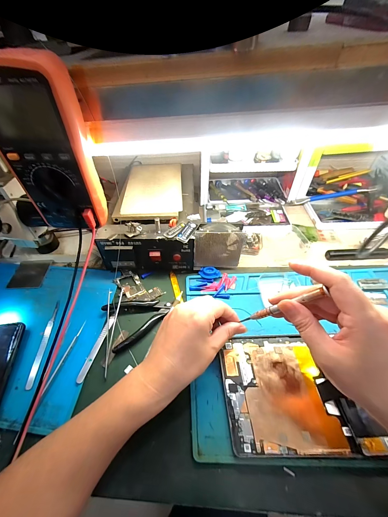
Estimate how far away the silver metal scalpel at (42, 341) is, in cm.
34.0
